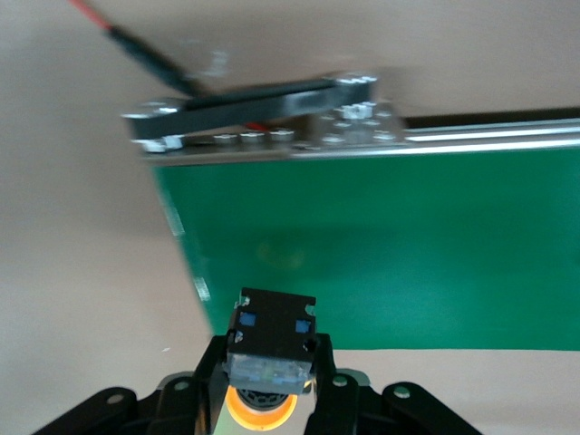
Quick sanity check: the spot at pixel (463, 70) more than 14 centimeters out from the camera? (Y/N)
Y
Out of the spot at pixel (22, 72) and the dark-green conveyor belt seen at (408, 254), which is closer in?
The dark-green conveyor belt seen at (408, 254)
